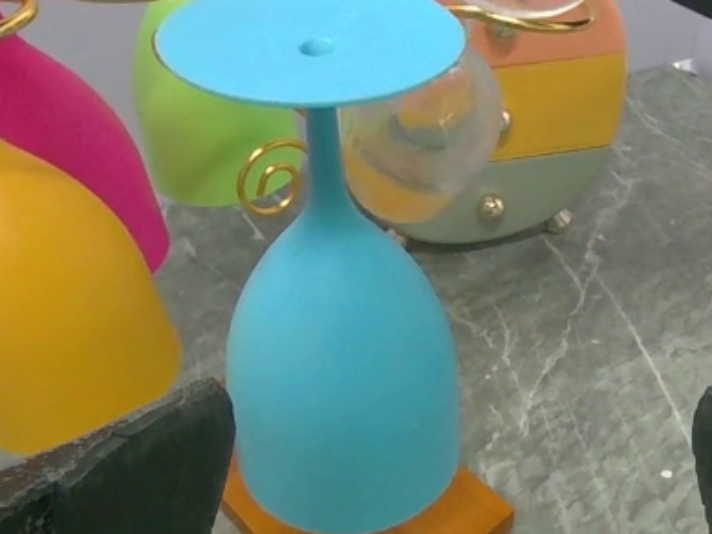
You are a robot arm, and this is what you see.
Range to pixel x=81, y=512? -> roughly 3.9 inches
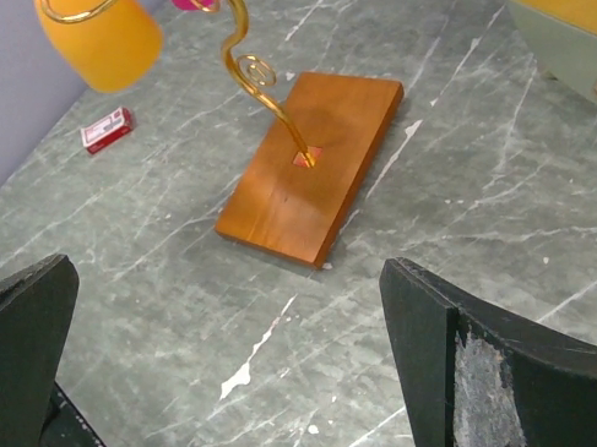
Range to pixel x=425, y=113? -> roughly 21.3 inches
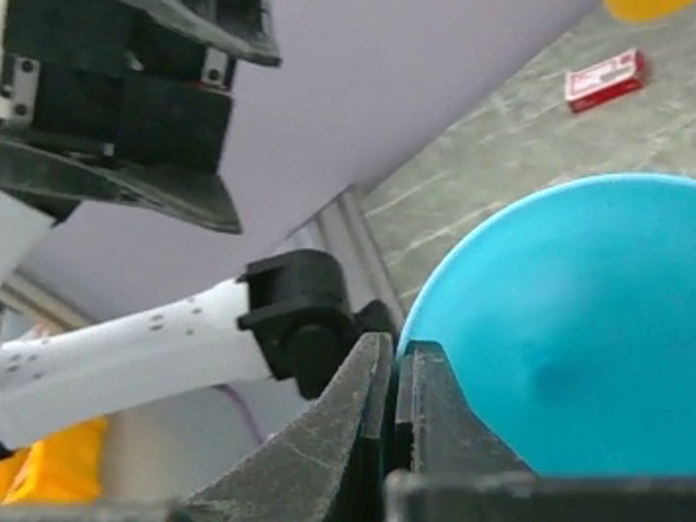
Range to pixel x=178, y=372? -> roughly 23.8 inches
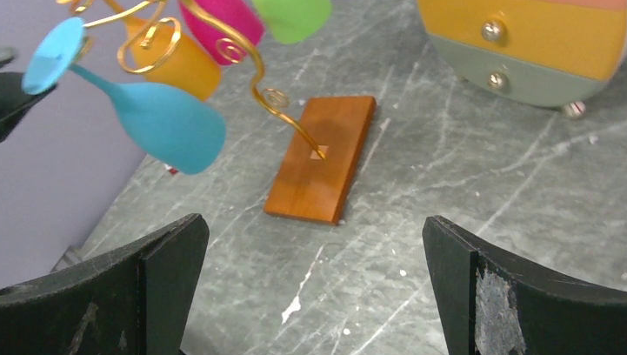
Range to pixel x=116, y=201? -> roughly 30.9 inches
